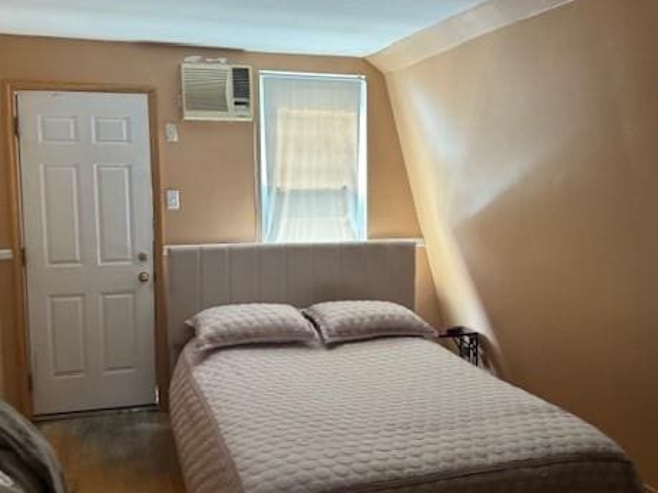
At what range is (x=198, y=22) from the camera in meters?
3.33

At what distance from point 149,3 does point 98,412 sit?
2.48 metres

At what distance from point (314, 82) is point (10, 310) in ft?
7.73

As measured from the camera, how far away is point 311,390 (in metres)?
2.76

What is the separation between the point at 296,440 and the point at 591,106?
1825mm

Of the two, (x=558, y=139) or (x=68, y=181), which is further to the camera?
(x=68, y=181)

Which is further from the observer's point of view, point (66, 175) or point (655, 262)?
point (66, 175)

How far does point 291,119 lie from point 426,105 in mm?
873

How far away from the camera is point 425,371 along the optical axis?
119 inches

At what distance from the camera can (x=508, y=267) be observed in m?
3.62

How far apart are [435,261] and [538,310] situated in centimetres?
109

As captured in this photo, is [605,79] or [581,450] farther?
[605,79]

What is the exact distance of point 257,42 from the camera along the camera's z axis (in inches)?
151

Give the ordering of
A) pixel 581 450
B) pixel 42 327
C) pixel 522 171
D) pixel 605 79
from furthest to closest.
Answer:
pixel 42 327
pixel 522 171
pixel 605 79
pixel 581 450

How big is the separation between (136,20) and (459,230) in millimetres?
2198

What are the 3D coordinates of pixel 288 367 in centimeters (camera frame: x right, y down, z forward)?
(-19, 57, 309)

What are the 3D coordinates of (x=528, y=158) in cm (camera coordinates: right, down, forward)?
(98, -44, 321)

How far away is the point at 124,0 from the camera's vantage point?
2905 millimetres

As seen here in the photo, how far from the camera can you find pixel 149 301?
4037mm

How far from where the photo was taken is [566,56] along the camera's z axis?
9.16 feet

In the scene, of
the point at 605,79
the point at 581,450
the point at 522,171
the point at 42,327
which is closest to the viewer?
the point at 581,450

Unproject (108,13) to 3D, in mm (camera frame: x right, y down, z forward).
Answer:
(-1087, -1147, 3129)

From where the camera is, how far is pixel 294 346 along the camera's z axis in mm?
3457
